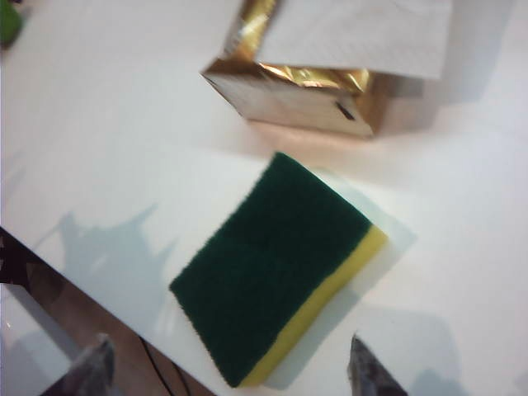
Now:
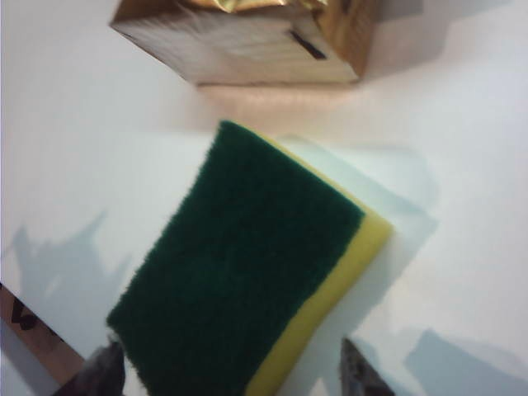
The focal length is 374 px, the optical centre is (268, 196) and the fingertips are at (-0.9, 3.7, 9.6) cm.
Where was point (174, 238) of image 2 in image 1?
[230, 230]
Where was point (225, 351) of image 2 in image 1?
[264, 310]
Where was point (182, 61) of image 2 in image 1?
[246, 104]
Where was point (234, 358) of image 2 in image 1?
[271, 314]
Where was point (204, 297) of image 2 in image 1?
[250, 272]
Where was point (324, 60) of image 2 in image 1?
[353, 121]
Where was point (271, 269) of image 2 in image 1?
[303, 256]
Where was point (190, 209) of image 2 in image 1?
[246, 210]
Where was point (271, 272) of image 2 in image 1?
[303, 258]
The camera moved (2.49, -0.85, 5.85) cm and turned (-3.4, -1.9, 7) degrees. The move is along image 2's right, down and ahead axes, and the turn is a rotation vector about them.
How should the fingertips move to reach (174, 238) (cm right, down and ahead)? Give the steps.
In image 1: (230, 230)
Lens distortion: small
With the camera's turn undone = (230, 230) rotated by (3.4, 1.9, -7) degrees = (246, 211)
Disparity in x = 246 - 174 = 72 px
Pixels from centre = 246 - 268 = -22 px
Depth = (focal length · move right - pixels from centre · move ahead) / disparity = (374 · 2.49 - (-22) · 5.85) / 72 = (931.26 - (-128.7)) / 72 = 1059.96 / 72 = 14.7 cm
Right of the camera = (x - centre x) · depth / focal length = (174 - 268) · 14.7 / 374 = -3.7 cm
Down from the camera = (y - centre y) · depth / focal length = (238 - 196) · 14.7 / 374 = 1.7 cm
Offset = (right, down, depth) - fingertips = (-3.7, 1.7, 14.7) - (-0.9, 3.7, 9.6) = (-2.8, -2.0, 5.1) cm
Would the fingertips close on that exact spot? no
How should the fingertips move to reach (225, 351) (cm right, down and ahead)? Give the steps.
In image 1: (264, 310)
Lens distortion: small
With the camera's turn undone = (264, 310) rotated by (3.4, 1.9, -7) degrees = (289, 285)
Disparity in y = 285 - 351 = -66 px
Pixels from centre = 285 - 196 = 89 px
Depth = (focal length · move down - pixels from centre · move ahead) / disparity = (374 · (-0.85) - 89 · 5.85) / (-66) = (-317.9 - 520.65) / (-66) = -838.55 / (-66) = 12.7 cm
Right of the camera = (x - centre x) · depth / focal length = (225 - 268) · 12.7 / 374 = -1.5 cm
Down from the camera = (y - centre y) · depth / focal length = (351 - 196) · 12.7 / 374 = 5.3 cm
Offset = (right, down, depth) - fingertips = (-1.5, 5.3, 12.7) - (-0.9, 3.7, 9.6) = (-0.6, 1.6, 3.1) cm
Would the fingertips close on that exact spot? no
